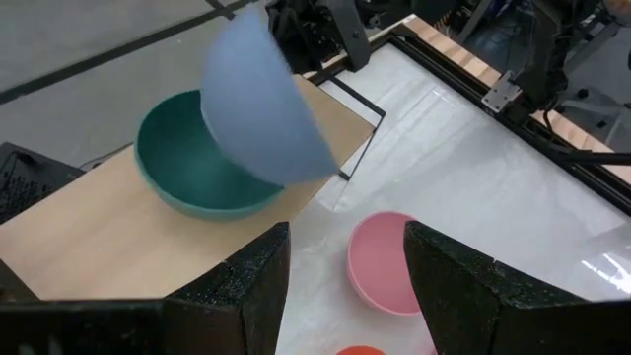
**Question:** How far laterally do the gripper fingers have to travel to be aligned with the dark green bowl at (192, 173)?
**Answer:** Left 5.6 in.

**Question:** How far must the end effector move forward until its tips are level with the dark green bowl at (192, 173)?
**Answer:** Around 8.5 in.

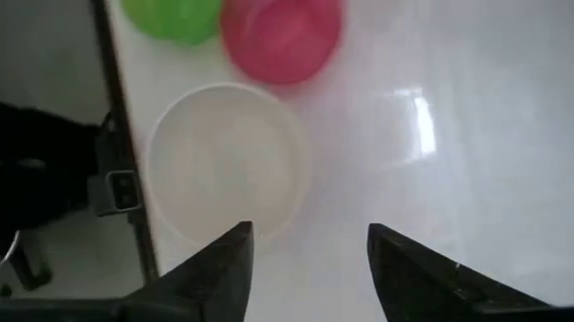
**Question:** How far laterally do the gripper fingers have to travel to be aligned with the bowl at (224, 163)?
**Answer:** Left 2.8 in.

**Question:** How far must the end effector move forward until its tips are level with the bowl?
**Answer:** Around 9.0 in.

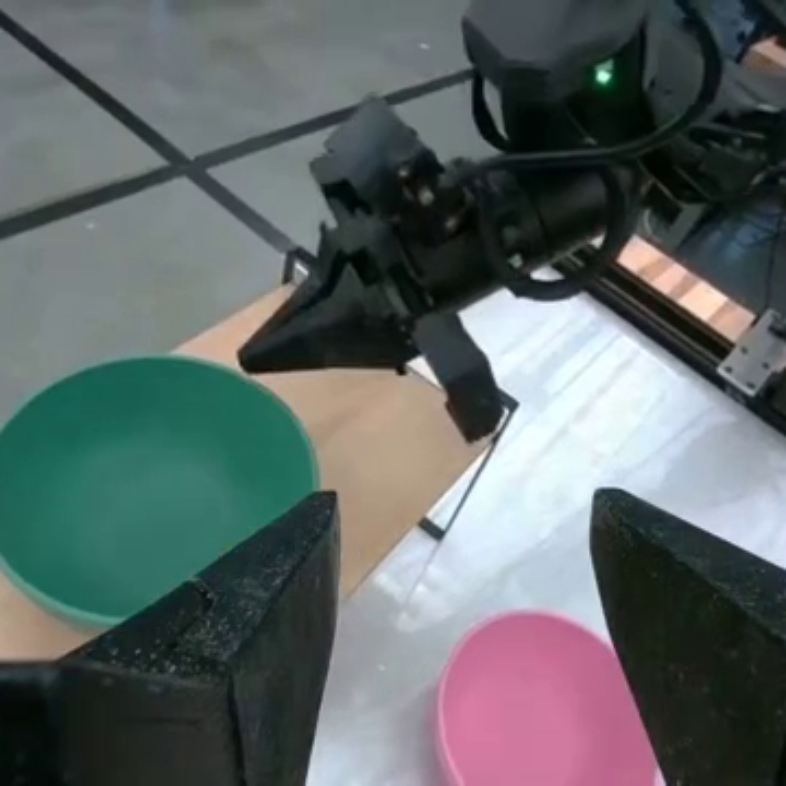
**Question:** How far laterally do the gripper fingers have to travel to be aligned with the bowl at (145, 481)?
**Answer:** Left 5.5 in.

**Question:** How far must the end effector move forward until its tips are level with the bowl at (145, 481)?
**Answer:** Around 8.8 in.

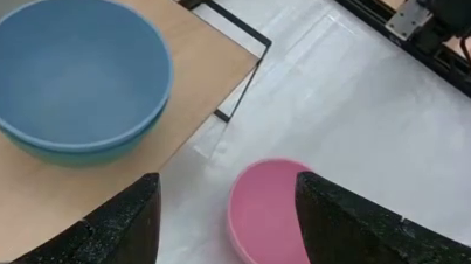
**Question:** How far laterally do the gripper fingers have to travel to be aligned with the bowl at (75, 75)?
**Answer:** Left 4.5 in.

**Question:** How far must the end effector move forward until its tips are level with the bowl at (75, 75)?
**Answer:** Around 8.9 in.

